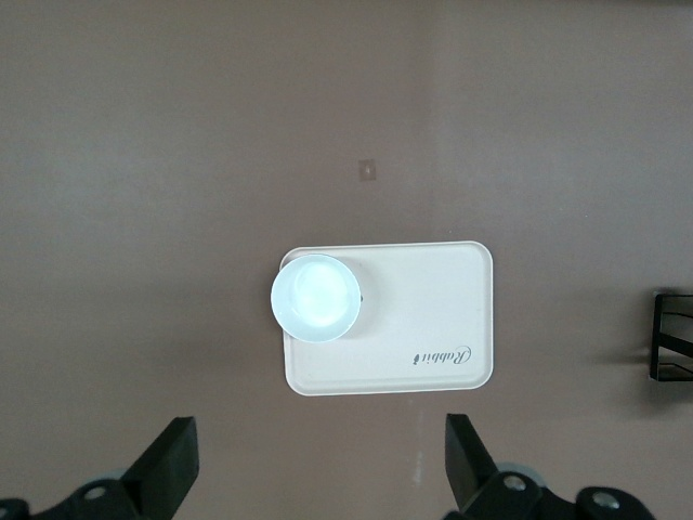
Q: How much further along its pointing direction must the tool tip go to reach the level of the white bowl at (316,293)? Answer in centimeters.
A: 43.0 cm more.
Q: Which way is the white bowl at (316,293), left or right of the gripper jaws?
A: For the white bowl at (316,293), it's left.
